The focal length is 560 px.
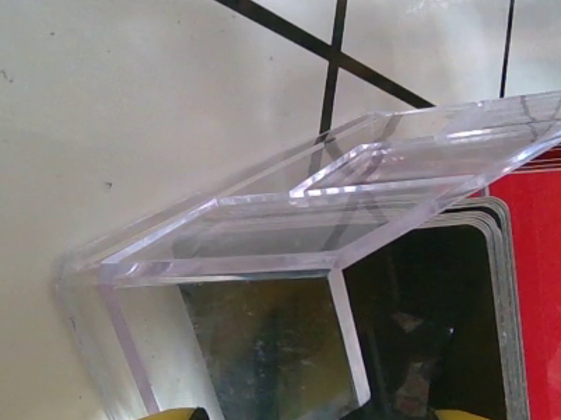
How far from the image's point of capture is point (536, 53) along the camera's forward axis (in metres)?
0.235

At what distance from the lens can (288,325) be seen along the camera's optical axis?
0.272 feet

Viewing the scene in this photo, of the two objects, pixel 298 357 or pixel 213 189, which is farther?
pixel 213 189

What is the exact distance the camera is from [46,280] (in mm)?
92

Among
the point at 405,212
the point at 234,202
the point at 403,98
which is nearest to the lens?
the point at 405,212

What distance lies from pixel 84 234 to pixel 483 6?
16.5 centimetres

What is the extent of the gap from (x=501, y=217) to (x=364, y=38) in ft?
0.265

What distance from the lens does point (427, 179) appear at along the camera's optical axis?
0.308 feet

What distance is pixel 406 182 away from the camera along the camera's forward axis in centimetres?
9.5

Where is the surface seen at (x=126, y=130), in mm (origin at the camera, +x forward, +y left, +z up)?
(101, 27, 14)

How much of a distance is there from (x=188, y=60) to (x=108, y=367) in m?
0.059

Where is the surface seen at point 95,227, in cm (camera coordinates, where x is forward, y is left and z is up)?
(9.7, 3.2, -0.3)

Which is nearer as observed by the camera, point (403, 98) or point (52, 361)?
point (52, 361)

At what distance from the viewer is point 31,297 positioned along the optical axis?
90 millimetres

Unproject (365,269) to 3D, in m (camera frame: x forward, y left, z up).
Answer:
(0.086, -0.013, -0.009)

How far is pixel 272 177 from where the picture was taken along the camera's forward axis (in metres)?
0.120

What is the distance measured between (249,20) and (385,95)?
5.2 cm

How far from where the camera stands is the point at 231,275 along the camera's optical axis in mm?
81

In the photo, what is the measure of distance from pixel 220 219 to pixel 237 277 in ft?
0.079

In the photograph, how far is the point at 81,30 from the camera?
0.094 meters

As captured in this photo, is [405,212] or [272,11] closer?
[405,212]

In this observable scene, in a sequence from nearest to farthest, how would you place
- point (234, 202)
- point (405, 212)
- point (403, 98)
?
1. point (405, 212)
2. point (234, 202)
3. point (403, 98)
